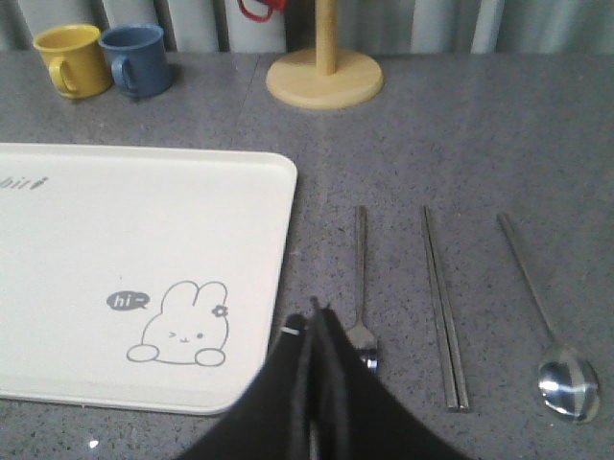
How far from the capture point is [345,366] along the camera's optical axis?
0.283 ft

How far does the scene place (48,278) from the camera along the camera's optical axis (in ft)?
1.206

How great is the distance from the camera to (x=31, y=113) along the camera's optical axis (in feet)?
1.800

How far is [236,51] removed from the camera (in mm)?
674

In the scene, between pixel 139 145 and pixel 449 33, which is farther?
pixel 449 33

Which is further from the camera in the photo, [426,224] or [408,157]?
[408,157]

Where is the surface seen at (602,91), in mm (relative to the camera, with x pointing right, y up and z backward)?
(347, 148, -554)

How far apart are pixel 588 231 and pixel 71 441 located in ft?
1.330

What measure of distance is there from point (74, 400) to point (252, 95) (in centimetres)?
38.7

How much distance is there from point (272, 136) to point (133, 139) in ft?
0.486

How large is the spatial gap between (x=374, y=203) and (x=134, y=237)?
208 mm

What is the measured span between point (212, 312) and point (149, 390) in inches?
2.59

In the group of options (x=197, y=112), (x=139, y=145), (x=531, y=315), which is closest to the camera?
(x=531, y=315)

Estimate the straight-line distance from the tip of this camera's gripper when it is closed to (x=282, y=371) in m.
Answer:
0.032

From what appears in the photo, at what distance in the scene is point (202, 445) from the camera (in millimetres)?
65

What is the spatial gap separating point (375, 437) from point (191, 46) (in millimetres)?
689

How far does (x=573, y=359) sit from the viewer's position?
30.4cm

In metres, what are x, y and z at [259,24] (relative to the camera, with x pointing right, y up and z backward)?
(-0.061, 0.266, -0.651)

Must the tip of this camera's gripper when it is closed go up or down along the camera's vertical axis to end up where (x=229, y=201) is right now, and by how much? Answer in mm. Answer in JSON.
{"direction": "up", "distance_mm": 47}

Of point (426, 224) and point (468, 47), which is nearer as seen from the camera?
point (426, 224)

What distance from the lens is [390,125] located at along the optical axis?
1.682ft

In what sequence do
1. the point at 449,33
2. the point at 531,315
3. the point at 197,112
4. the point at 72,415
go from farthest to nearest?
the point at 449,33
the point at 197,112
the point at 531,315
the point at 72,415

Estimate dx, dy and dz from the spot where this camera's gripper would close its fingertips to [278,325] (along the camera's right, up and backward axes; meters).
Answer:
(-0.021, -0.044, -0.218)

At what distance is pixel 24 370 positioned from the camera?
314 mm

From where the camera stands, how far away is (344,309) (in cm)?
34.3

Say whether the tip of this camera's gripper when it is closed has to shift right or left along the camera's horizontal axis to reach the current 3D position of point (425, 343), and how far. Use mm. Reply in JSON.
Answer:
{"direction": "right", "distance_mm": 80}

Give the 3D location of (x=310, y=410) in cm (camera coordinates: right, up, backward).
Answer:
(0.1, -3.5, -8.7)
